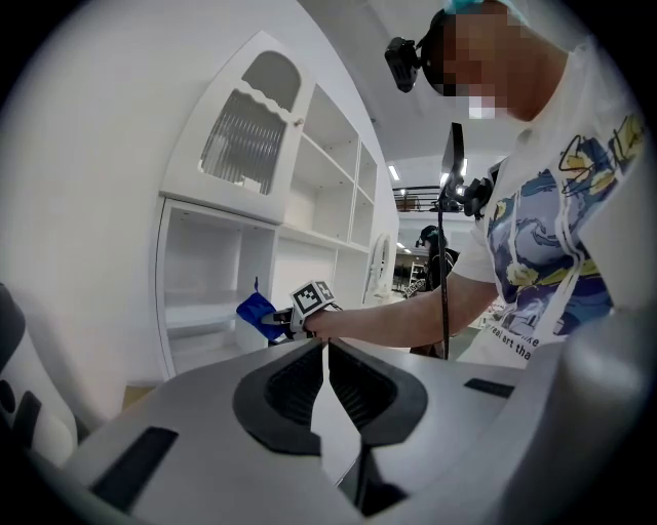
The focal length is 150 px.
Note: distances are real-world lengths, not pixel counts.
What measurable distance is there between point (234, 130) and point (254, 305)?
0.43 meters

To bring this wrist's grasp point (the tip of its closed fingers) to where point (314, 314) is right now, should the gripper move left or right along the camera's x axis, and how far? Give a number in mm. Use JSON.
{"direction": "left", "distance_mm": 34}

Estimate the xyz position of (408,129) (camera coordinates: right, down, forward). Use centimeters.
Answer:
(212.6, -348.3, 299.5)

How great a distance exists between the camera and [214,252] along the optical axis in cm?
48.3

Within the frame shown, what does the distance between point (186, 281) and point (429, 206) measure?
511.2 centimetres

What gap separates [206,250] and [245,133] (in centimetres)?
39.2

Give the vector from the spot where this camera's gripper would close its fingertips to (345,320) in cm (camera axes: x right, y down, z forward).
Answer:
(3.4, 7.0, 21.2)

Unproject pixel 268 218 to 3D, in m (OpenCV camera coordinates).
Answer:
(-0.147, -0.114, 0.374)

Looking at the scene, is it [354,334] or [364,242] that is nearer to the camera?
[354,334]

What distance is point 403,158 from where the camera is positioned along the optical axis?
3803mm

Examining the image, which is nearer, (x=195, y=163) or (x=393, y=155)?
(x=195, y=163)

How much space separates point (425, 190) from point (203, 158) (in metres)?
5.23

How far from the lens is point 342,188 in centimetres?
75.0

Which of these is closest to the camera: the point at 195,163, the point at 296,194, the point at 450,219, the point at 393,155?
the point at 195,163

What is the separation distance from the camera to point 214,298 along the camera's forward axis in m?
0.42

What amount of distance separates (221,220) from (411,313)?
18.90 inches

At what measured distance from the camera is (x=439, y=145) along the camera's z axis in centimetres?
296.2

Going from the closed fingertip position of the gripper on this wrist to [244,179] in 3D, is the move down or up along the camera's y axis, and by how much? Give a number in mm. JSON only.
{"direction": "up", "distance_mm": 251}

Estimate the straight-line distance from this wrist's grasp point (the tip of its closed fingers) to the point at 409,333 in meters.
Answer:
0.24

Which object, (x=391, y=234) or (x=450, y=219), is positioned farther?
(x=450, y=219)

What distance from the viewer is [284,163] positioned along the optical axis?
0.38 metres

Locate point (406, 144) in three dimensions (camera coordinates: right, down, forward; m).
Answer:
(2.203, -3.304, 3.369)

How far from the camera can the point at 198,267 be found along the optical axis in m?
0.45

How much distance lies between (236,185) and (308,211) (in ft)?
1.75

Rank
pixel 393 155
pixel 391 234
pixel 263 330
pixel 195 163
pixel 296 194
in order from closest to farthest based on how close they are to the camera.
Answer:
pixel 195 163 → pixel 263 330 → pixel 296 194 → pixel 391 234 → pixel 393 155

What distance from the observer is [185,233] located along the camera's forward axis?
0.40 meters

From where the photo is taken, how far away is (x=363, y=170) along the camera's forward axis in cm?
93.7
